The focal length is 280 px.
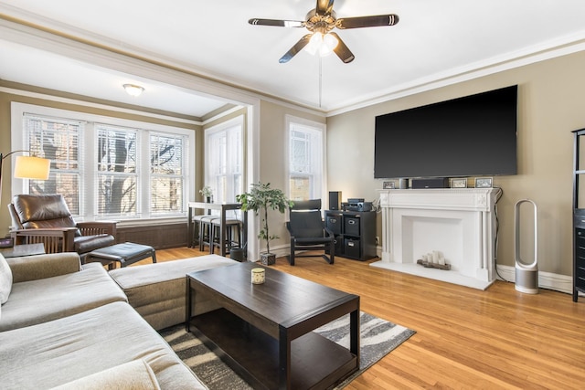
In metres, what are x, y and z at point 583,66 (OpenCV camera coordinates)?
(3.02, -1.34, 2.90)

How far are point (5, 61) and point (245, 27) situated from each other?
3.17m

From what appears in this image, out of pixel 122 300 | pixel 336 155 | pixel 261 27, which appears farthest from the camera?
pixel 336 155

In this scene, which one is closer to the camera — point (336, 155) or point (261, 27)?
point (261, 27)

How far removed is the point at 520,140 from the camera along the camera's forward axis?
3.29m

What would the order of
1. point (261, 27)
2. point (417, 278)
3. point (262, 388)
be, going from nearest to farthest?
point (262, 388)
point (261, 27)
point (417, 278)

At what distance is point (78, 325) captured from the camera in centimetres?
134

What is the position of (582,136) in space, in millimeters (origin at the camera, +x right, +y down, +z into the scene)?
(3001, -605, 2895)

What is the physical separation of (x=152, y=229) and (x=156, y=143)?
1.67m

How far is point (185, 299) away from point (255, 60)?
2.78 m

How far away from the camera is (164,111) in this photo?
18.0ft

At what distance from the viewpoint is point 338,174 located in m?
5.25

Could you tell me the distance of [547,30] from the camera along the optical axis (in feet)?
9.18

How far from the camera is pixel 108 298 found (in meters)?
1.67

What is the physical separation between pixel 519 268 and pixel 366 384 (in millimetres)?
2503

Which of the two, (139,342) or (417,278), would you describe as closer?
(139,342)

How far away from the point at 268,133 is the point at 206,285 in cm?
309

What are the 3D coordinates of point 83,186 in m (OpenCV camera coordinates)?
(-3.51, -0.14, 4.70)

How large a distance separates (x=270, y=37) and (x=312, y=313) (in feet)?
8.87

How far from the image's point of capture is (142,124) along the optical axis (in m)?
5.22

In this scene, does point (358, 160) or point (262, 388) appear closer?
point (262, 388)

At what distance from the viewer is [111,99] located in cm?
484

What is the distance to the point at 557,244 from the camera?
3049mm
